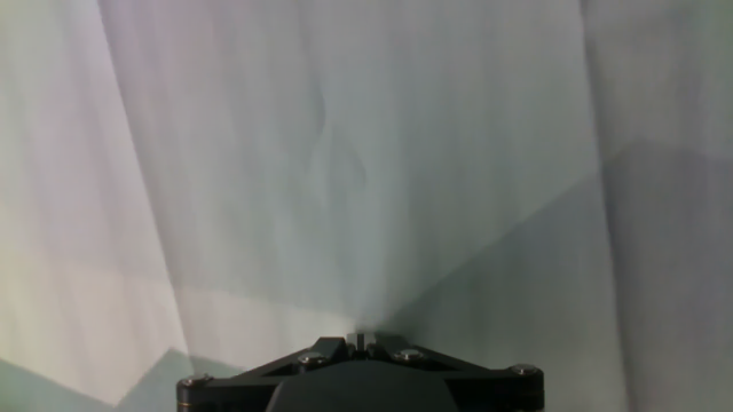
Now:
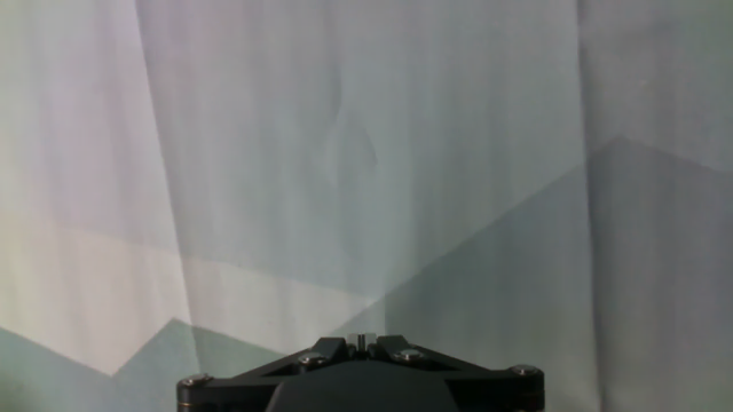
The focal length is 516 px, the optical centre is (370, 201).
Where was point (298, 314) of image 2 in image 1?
[295, 341]
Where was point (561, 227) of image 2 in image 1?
[573, 242]
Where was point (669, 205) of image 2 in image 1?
[696, 213]
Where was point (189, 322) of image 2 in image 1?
[186, 351]
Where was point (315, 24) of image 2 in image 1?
[291, 35]
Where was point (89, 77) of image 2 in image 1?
[65, 106]
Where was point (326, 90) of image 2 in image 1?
[309, 106]
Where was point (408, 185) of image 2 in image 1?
[402, 204]
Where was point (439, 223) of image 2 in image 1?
[438, 243]
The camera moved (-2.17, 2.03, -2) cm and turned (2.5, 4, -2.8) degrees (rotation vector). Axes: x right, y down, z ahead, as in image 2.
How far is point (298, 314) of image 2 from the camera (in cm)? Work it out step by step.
Match in image 1: (295, 341)
Lens distortion: small
Corrected for the turn = (295, 341) rotated by (-2.5, -4, 2.8) degrees = (249, 363)
Parallax in x = 249 - 298 = -49 px
Pixels from centre = 249 - 370 = -121 px
Depth = (focal length * move right - pixels from centre * move ahead) / parallax = (516 * (-2.17) - (-121) * (-2)) / (-49) = (-1119.72 - 242) / (-49) = -1361.72 / (-49) = 27.8 cm
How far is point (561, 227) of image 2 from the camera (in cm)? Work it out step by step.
Match in image 1: (573, 242)
Lens distortion: small
Corrected for the turn = (573, 242) rotated by (-2.5, -4, 2.8) degrees = (531, 272)
Parallax in y = 272 - 227 = 45 px
Pixels from centre = 272 - 201 = 71 px
Depth = (focal length * move down - pixels from centre * move ahead) / parallax = (516 * 2.03 - 71 * (-2)) / 45 = (1047.48 - (-142)) / 45 = 1189.48 / 45 = 26.4 cm
